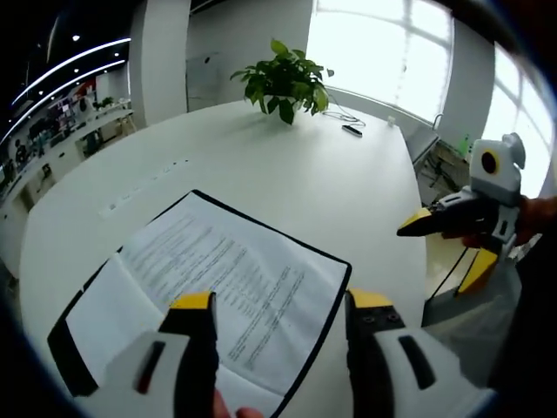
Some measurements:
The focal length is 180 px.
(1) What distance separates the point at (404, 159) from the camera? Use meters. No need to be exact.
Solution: Looks like 0.63 meters.
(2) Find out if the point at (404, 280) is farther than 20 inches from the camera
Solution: no
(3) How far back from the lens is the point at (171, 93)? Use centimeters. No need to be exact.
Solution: I'd estimate 196 centimeters.
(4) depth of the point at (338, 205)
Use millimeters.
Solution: Approximately 348 millimeters.
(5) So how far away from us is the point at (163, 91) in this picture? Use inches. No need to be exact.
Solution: Estimated at 71 inches.
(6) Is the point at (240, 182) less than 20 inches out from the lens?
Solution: yes
